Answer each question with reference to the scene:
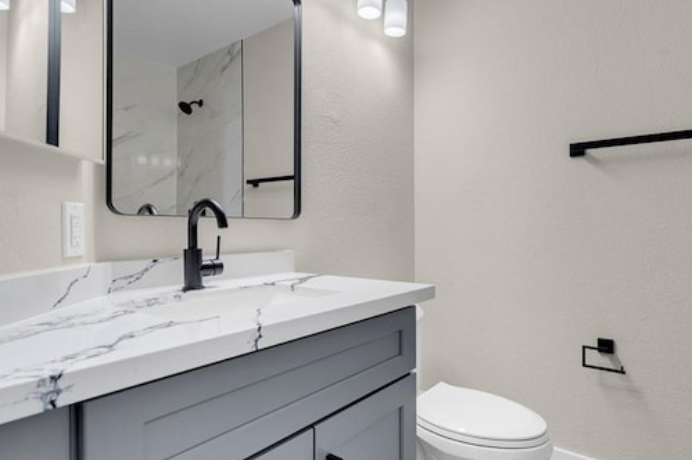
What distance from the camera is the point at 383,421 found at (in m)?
0.98

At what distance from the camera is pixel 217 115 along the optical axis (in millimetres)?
1372

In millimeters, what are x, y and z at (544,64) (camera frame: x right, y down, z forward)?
(850, -708, 1740)

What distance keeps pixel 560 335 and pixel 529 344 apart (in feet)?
0.47

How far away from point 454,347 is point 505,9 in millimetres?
1592

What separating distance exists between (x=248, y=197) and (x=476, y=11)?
1403 mm

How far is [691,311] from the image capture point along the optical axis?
1.40 m

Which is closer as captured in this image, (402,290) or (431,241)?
(402,290)

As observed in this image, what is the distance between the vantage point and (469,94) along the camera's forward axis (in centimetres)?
197

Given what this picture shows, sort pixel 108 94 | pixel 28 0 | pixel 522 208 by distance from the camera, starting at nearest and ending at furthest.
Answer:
pixel 28 0 < pixel 108 94 < pixel 522 208

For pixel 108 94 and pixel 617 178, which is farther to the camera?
pixel 617 178

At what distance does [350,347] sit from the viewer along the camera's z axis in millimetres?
890

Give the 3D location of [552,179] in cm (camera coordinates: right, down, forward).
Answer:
(88, -21, 172)

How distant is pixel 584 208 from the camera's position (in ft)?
5.37

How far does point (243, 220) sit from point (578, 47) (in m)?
1.49

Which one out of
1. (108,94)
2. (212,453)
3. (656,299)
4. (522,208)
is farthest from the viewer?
(522,208)

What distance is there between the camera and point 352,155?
71.6 inches

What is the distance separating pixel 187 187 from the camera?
129cm

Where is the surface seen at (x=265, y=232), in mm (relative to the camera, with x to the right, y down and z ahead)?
(-272, 7, 1494)

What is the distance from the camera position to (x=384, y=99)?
1.99 meters

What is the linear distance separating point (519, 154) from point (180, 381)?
5.41ft

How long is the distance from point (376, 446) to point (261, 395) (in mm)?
380

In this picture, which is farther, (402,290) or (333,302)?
(402,290)
